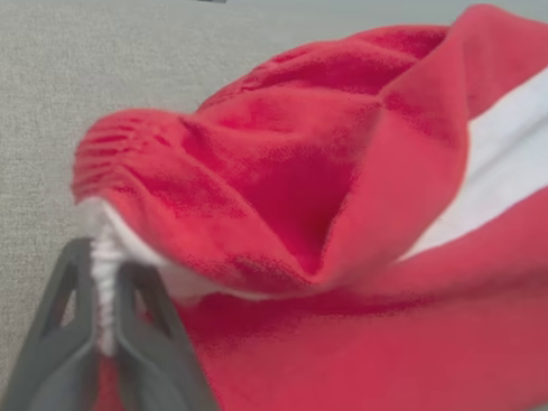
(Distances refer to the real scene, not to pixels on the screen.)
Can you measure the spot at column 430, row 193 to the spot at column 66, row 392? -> 9.3 centimetres
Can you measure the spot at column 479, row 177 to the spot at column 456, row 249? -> 2.5 centimetres
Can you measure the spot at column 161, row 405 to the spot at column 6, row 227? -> 12.2 centimetres
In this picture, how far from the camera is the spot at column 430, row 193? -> 13.4 centimetres
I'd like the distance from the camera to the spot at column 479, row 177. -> 17.9 centimetres
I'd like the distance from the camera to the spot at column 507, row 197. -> 18.3 centimetres
